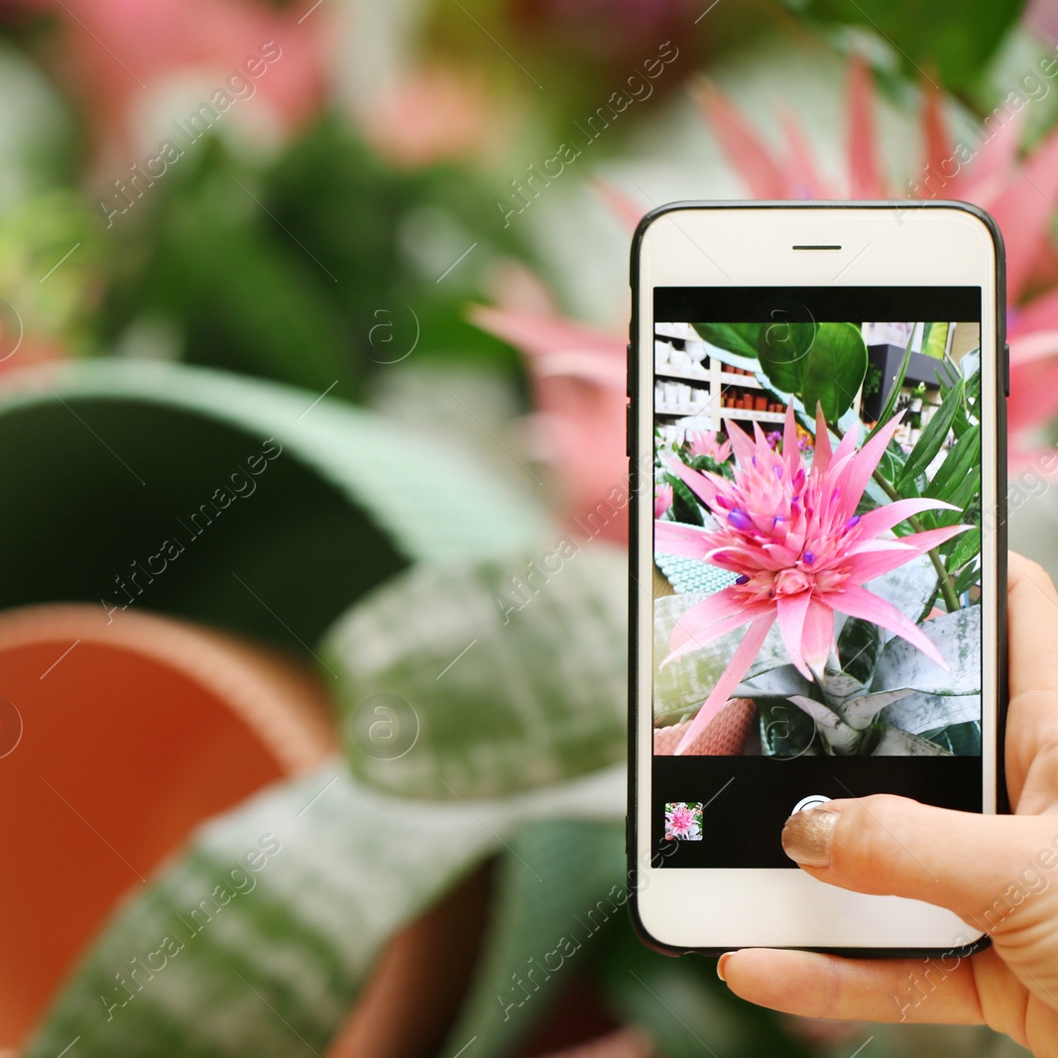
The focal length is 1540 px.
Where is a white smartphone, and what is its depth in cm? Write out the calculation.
Position in the image: (811, 550)
Opposite edges: (786, 944), (837, 208)
Span in pixels = sqrt((837 - 786)**2 + (944 - 208)**2) = 738 px
True span ~ 17.0 cm
Distance = focal length * true span / span in pixels = 1540 * 17.0 / 738 = 35.5 cm
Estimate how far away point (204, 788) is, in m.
0.514
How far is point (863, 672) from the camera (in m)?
0.352
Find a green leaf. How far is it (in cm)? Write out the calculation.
Position in the image: (488, 671)
Opposite edges: (345, 713), (628, 630)
Span in pixels = sqrt((628 - 345)**2 + (713 - 630)**2) = 295 px
True span ~ 7.6 cm
Distance = focal length * true span / span in pixels = 1540 * 7.6 / 295 = 39.7 cm
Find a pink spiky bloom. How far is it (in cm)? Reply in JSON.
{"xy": [1025, 214], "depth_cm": 38.4}
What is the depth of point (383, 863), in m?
0.407
